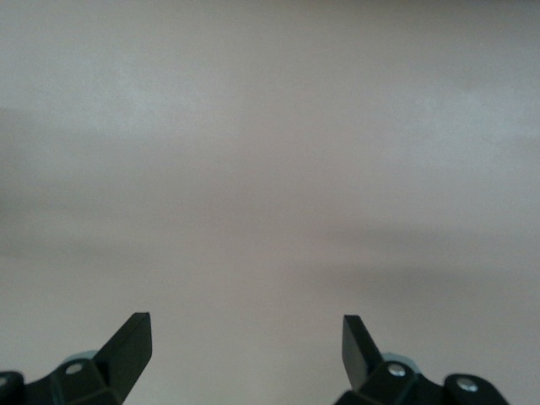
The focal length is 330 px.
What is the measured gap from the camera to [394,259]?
563mm

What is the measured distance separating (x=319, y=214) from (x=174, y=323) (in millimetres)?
323

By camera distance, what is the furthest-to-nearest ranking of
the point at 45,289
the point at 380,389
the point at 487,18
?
the point at 45,289 → the point at 487,18 → the point at 380,389

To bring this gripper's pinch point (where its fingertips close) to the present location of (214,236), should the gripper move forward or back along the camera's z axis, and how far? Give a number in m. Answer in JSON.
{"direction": "forward", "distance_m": 0.396}

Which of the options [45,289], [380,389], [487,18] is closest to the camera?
[380,389]

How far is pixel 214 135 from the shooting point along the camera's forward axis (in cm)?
53.6

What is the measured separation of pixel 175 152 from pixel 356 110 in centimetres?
30.4

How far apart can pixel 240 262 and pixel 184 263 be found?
98 millimetres

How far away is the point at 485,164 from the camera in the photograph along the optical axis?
540 millimetres

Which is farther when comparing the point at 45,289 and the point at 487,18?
the point at 45,289

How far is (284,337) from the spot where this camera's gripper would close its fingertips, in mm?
459

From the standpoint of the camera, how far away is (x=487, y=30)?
20.16 inches

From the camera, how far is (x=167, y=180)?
54.7cm

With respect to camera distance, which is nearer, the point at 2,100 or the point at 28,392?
the point at 28,392

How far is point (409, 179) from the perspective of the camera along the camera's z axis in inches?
21.44

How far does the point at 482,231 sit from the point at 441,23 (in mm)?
349

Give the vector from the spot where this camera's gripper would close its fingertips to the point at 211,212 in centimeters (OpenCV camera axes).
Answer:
(-9.2, -4.6, 39.0)

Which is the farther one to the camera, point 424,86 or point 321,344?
point 321,344

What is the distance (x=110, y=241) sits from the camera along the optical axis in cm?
56.1

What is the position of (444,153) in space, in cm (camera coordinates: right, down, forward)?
(28.5, -8.4, 53.8)

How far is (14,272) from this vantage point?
0.57 m

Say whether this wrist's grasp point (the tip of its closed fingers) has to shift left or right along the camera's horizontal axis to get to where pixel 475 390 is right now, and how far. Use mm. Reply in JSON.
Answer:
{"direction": "right", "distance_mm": 69}

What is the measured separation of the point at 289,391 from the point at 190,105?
0.54 metres

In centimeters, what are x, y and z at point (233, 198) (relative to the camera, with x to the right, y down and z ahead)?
(-6.5, -0.9, 55.0)

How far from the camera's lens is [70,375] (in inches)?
4.01

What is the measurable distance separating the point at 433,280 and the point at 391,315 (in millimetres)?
96

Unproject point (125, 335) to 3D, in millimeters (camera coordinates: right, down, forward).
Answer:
(-58, 52, 128)
